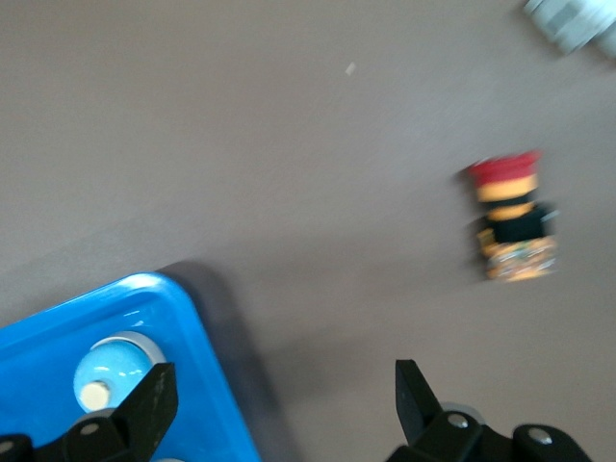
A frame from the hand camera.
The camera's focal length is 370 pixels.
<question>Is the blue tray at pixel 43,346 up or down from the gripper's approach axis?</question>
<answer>down</answer>
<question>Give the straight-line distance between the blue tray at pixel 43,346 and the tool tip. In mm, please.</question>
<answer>257</answer>
